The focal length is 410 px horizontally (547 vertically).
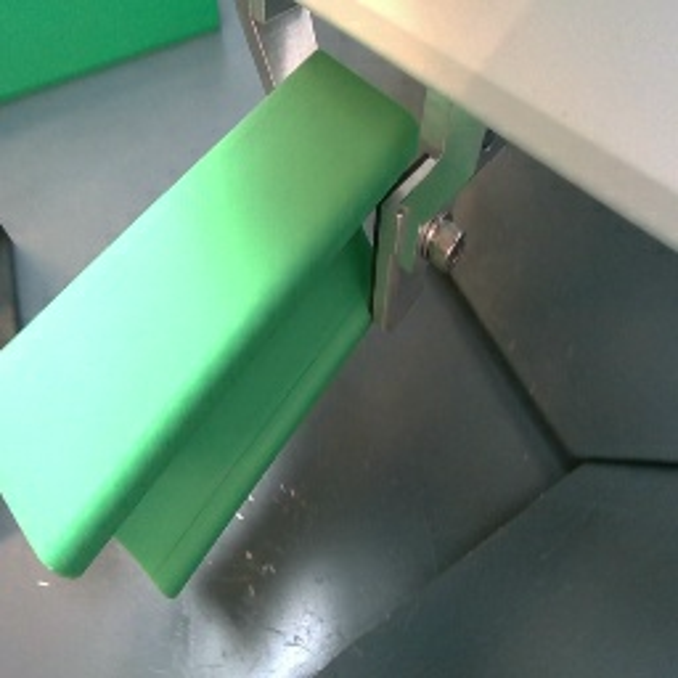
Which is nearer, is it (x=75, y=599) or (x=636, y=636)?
(x=636, y=636)

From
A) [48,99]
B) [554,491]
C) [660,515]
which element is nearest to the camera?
[660,515]

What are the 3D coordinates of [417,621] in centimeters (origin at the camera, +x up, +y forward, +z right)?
(-7.3, 14.1, 2.9)

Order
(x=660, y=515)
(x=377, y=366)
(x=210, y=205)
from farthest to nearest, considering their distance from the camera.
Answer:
(x=377, y=366) → (x=660, y=515) → (x=210, y=205)

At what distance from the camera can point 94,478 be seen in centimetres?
8.2

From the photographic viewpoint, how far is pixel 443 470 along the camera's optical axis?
17.9cm

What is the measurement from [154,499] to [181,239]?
51mm

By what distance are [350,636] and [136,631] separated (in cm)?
8.0

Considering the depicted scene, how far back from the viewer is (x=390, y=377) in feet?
0.651

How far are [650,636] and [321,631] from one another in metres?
0.102

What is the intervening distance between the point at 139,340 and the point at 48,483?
0.089ft

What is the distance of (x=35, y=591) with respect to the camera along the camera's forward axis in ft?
0.520

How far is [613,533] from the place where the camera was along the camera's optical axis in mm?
139

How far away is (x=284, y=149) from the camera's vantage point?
113 mm

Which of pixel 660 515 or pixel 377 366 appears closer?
pixel 660 515

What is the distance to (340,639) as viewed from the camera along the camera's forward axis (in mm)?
152

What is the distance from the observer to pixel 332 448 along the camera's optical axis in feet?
0.602

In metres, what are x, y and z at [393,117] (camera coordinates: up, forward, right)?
(0.047, 0.116, 0.017)

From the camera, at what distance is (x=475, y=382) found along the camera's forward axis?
197 mm

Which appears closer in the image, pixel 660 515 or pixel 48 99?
pixel 660 515

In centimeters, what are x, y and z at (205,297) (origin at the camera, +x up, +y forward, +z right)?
(0.7, 9.6, -2.9)

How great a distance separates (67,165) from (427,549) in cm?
27.3

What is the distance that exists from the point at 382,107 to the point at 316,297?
4.7 cm
